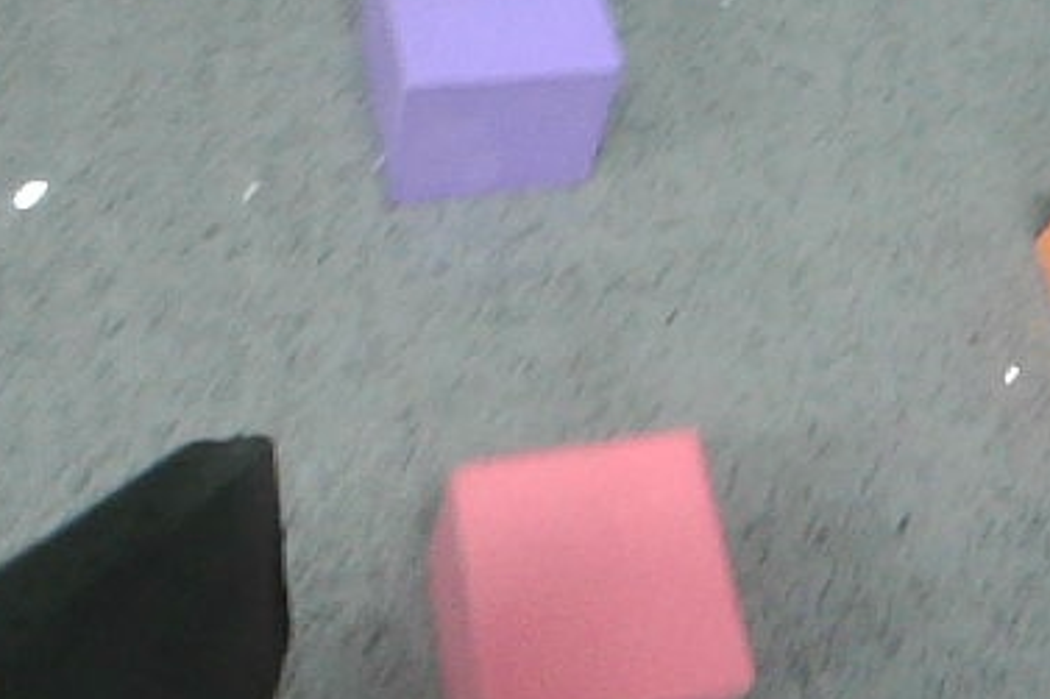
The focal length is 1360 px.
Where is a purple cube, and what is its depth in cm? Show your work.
Pixel: (486, 32)
Edge pixels: (364, 59), (614, 33)
Size in the image = sqrt((614 - 364)^2 + (59 - 33)^2) = 251 px
True size ≈ 7.4 cm
Depth = focal length * true size / size in the image = 1360 * 7.4 / 251 = 40.1 cm
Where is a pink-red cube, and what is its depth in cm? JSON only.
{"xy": [591, 636], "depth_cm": 29.7}
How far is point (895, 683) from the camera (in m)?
0.367
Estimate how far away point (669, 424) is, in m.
0.390
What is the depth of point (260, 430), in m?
0.360
